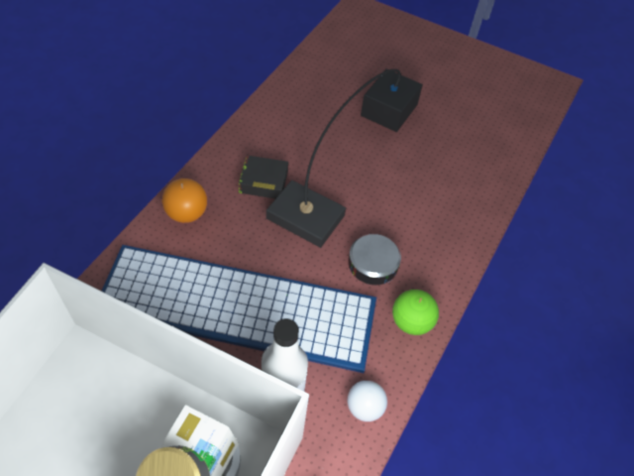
* **more distant: the ball at [367, 401] or the box at [263, 177]:** the box
* **the keyboard at [244, 305] depth (from camera):** 99.8 centimeters
* **depth reading for the spot at [151, 319]:** 80.6 centimeters
* **the can at [373, 259] z-depth:** 104.2 centimeters
* **farther of the spot at [30, 161] and the spot at [396, 459]:** the spot at [30, 161]
* **larger camera distance the spot at [238, 464] or the spot at [61, 245]:** the spot at [61, 245]
